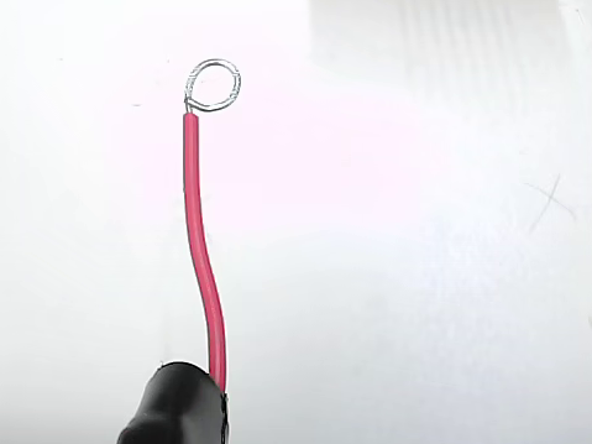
| the point at [140, 197] depth from viewpoint | 10.2 in |
| the point at [230, 136] depth estimate | 10.4 in |
| distance from the point at [250, 292] to the point at [272, 158] | 1.7 in |
| est. distance the point at [230, 136] to the point at [140, 197] | 1.3 in |
| straight-line distance the point at [410, 21] to the point at [335, 235] | 3.2 in |
